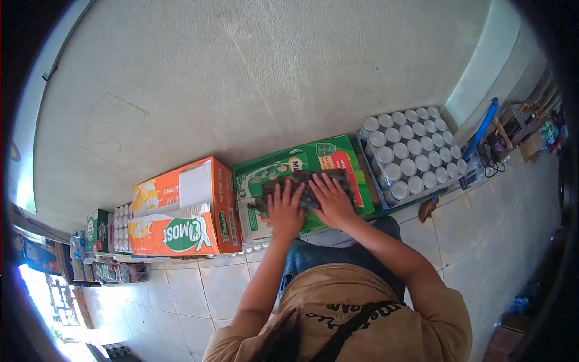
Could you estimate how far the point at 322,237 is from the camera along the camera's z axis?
1057 mm

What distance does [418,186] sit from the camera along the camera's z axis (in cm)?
41.0

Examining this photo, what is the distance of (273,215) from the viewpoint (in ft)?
1.62

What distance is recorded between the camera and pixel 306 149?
571 millimetres

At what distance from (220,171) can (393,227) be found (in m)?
0.72

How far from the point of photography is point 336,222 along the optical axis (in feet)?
1.48

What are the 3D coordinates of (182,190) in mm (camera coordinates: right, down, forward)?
(-314, 20, 460)

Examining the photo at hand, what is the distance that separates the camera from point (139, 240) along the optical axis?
0.45 meters

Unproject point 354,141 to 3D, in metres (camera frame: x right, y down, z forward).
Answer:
(0.216, -0.147, 0.603)

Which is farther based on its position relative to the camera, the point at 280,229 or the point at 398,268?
the point at 280,229

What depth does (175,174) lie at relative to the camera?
49.2 cm

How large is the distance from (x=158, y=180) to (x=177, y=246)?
0.779 ft

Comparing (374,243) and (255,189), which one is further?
(255,189)

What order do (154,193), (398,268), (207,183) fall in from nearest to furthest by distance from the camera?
1. (398,268)
2. (207,183)
3. (154,193)

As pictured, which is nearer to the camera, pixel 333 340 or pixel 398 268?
pixel 333 340

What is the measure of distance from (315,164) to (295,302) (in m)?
0.38

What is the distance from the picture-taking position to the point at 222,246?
1.354 feet

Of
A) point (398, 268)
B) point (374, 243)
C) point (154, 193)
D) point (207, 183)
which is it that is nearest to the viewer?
point (398, 268)

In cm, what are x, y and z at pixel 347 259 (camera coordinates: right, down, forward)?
(14.0, 19.1, 42.7)

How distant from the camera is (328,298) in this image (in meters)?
0.29

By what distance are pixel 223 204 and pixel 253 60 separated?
0.36m

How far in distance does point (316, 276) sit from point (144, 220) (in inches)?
21.93

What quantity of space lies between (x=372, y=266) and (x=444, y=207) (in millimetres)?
944
